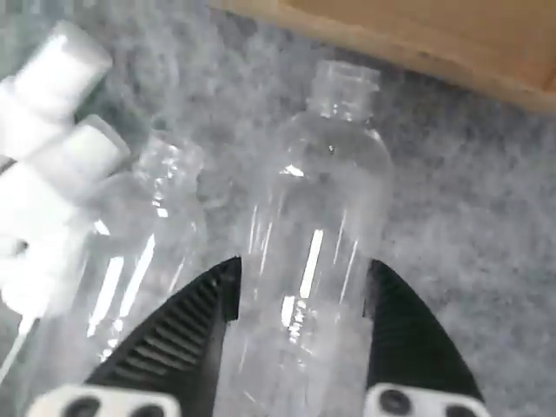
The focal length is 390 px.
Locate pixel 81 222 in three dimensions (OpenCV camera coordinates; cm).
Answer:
(-7.8, 0.5, 15.0)

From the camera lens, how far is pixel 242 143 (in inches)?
5.47

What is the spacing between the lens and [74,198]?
0.472 feet

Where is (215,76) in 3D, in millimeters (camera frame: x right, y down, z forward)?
(-23, -45, 132)

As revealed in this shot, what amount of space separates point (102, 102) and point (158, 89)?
0.069 feet

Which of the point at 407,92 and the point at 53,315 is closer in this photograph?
the point at 407,92

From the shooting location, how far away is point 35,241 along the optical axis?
148 millimetres

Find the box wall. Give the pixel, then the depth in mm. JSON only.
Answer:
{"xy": [418, 34], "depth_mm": 124}

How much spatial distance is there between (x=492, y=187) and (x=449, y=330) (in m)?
0.06

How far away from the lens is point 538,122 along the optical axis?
12.9 centimetres

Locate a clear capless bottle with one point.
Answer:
[327, 191]

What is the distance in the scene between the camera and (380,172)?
13.9 centimetres

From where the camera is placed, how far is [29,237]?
146 millimetres

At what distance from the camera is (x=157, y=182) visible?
0.477ft

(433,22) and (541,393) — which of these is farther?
(541,393)

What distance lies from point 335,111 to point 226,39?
0.04 meters

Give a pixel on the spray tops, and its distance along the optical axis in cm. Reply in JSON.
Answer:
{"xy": [52, 95], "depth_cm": 13.0}

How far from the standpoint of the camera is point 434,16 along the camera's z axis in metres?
0.12

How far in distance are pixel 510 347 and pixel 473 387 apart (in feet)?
0.33
